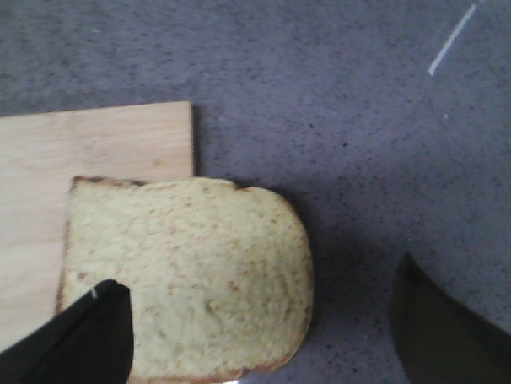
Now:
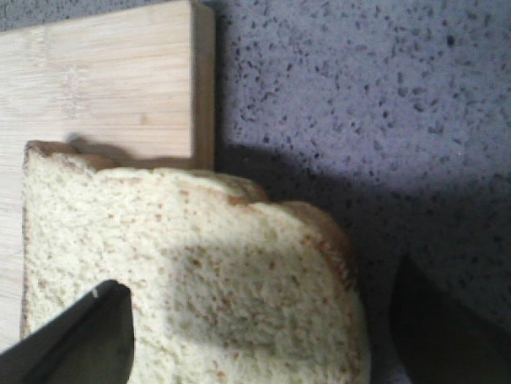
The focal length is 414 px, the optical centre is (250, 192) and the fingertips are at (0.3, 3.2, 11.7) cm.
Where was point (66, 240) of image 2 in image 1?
[109, 236]
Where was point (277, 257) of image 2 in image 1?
[263, 211]
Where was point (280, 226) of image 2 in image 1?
[263, 196]
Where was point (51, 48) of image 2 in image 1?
[77, 124]
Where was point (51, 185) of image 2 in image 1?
[98, 200]
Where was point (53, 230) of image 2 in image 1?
[97, 232]
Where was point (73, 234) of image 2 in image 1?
[117, 230]
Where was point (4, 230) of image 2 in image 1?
[4, 265]
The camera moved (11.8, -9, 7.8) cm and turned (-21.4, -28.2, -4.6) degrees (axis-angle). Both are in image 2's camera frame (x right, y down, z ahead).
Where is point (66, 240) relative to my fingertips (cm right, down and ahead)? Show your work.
Same point in image 1: (109, 236)
Lens distortion: small
Without the rotation = (109, 236) rotated by (21.4, 28.2, 4.6) degrees = (323, 74)
Disparity in x = 323 - 66 = 257 px
Pixels from centre = 323 - 250 = 73 px
Depth = (focal length * move right - pixels from centre * move ahead) / disparity = (414 * 11.8 - 73 * 7.8) / 257 = (4885.2 - 569.4) / 257 = 4315.8 / 257 = 16.8 cm
Right of the camera = (x - centre x) * depth / focal length = (66 - 250) * 16.8 / 414 = -7.5 cm
Down from the camera = (y - centre y) * depth / focal length = (240 - 192) * 16.8 / 414 = 1.9 cm
Offset = (right, down, depth) - fingertips = (-7.5, 1.9, 16.8) - (0.3, 3.2, 11.7) = (-7.8, -1.3, 5.1) cm
Would closing now pinch that exact spot? no
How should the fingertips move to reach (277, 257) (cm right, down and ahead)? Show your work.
Same point in image 1: (263, 211)
Lens distortion: small
Without the rotation = (263, 211) rotated by (21.4, 28.2, 4.6) degrees = (505, 49)
Disparity in x = 505 - 277 = 228 px
Pixels from centre = 505 - 250 = 255 px
Depth = (focal length * move right - pixels from centre * move ahead) / disparity = (414 * 11.8 - 255 * 7.8) / 228 = (4885.2 - 1989) / 228 = 2896.2 / 228 = 12.7 cm
Right of the camera = (x - centre x) * depth / focal length = (277 - 250) * 12.7 / 414 = 0.8 cm
Down from the camera = (y - centre y) * depth / focal length = (257 - 192) * 12.7 / 414 = 2.0 cm
Offset = (right, down, depth) - fingertips = (0.8, 2.0, 12.7) - (0.3, 3.2, 11.7) = (0.5, -1.2, 1.0) cm
Would closing now pinch that exact spot? maybe
